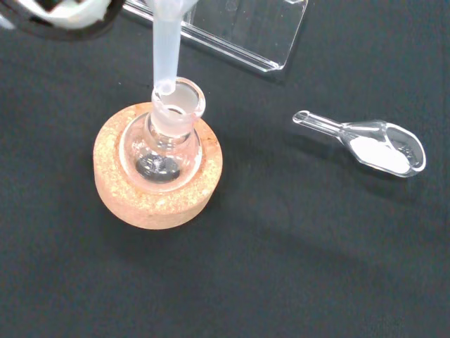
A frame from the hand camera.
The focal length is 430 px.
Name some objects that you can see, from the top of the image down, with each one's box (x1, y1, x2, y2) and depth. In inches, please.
clear plastic tray: [124, 0, 308, 75], 14.6 in
clear glass flask: [119, 77, 205, 193], 9.6 in
glass weighing scoop: [292, 111, 426, 177], 13.0 in
white powder: [349, 137, 410, 174], 13.1 in

